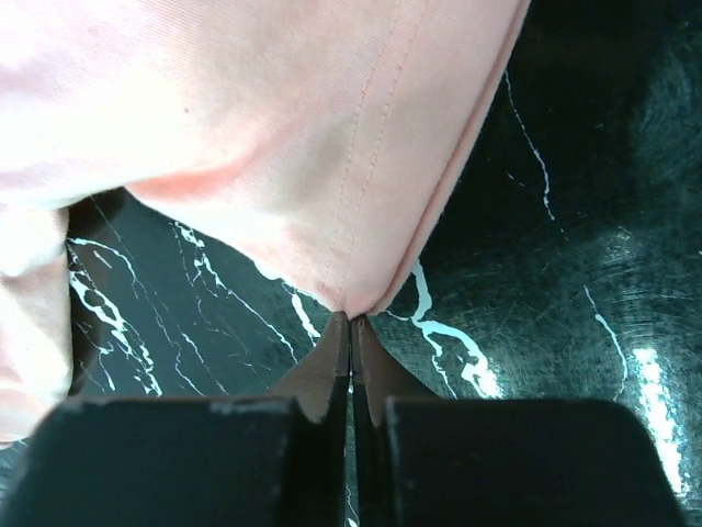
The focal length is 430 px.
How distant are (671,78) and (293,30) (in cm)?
8.6

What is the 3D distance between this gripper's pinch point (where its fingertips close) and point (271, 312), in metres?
0.042

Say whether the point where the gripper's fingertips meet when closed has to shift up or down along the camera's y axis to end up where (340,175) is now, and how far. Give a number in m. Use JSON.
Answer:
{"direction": "up", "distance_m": 0.046}

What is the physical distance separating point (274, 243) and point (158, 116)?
0.167 feet

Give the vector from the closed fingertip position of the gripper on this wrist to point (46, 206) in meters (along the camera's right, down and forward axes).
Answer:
(-0.115, -0.043, 0.011)

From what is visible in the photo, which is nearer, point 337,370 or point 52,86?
point 337,370

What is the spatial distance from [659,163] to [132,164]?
146mm

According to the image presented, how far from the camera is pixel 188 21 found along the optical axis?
10.8 cm

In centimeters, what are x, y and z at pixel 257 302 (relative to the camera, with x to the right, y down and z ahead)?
(-4.0, 1.4, 17.6)

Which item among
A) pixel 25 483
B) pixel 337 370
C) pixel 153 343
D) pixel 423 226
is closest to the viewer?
pixel 25 483

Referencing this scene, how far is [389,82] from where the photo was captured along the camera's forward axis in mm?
107

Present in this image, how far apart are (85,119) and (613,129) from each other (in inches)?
5.72

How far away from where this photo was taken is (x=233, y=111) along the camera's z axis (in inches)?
4.75

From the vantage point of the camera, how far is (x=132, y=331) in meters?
0.228

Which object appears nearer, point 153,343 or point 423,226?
point 423,226

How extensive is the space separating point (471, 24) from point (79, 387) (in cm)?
32.6

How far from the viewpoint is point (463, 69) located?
3.92 inches

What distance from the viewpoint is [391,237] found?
0.419ft

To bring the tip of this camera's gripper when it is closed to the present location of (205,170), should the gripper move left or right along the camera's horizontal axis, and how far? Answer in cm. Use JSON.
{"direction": "left", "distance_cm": 4.5}

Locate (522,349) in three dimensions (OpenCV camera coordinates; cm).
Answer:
(5.4, 2.6, 13.8)

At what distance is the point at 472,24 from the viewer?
9.4cm

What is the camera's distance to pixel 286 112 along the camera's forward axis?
4.67 inches

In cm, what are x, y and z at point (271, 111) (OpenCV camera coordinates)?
(-2.3, -4.4, 11.9)

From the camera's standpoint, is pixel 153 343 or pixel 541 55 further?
pixel 153 343

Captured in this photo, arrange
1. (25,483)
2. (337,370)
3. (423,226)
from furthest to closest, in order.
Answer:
(423,226), (337,370), (25,483)

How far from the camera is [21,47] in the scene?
123mm

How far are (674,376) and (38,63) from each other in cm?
20.6
